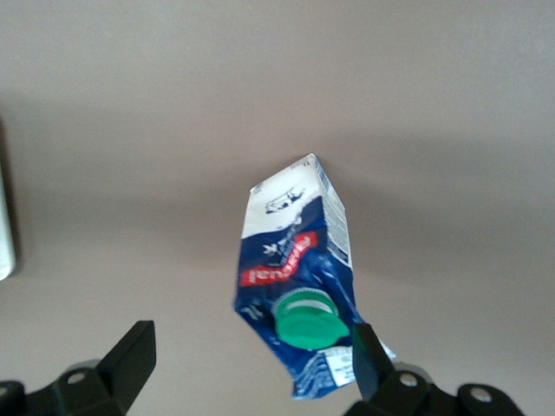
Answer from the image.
ok so the milk at (300, 294) and the spot at (443, 249), which one is further away from the camera in this shot
Probably the spot at (443, 249).
Any idea how far the spot at (210, 45) is from the milk at (300, 294), in centimeters?
Roughly 24.7 cm in a straight line.
From where this photo was taken, how far away is the spot at (195, 217), in centimeters?
Roughly 36.4 cm.
